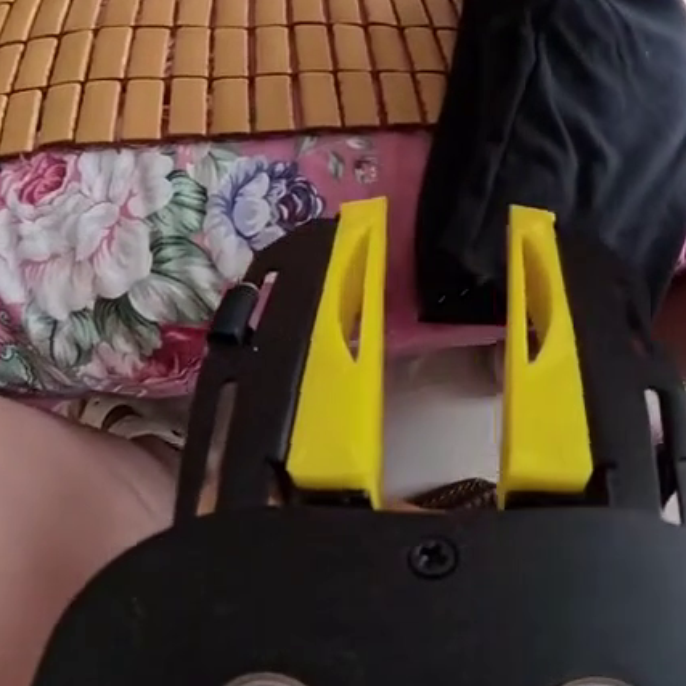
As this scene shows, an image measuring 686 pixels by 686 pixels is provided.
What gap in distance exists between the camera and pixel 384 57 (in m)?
0.27

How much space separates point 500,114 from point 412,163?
0.216ft

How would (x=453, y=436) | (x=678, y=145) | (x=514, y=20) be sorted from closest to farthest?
(x=514, y=20) → (x=678, y=145) → (x=453, y=436)

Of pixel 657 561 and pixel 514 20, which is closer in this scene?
pixel 657 561

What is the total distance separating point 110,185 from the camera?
0.784 feet

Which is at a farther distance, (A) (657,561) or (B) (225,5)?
(B) (225,5)

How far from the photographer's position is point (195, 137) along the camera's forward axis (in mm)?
249

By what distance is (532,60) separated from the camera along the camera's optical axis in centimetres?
23.7

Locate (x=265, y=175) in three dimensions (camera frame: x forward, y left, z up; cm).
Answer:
(25.5, 4.8, 9.4)

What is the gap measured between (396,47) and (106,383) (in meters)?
0.30

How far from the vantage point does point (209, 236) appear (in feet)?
0.81

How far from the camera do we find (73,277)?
236 mm

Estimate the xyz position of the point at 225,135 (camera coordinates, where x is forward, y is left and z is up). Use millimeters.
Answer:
(253, 76, 119)

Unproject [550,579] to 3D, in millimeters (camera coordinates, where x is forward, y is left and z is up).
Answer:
(51, -23, -31)

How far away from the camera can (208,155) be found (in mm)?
251

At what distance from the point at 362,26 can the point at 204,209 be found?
18.0 centimetres

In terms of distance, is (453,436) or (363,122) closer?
(363,122)

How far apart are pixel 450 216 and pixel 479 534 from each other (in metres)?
0.23

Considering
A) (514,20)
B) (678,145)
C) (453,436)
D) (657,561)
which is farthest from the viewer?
(453,436)

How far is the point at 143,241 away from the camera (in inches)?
9.56

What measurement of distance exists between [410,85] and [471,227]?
0.11m

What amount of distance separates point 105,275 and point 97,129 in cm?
8.7

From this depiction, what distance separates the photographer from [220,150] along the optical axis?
0.25 metres
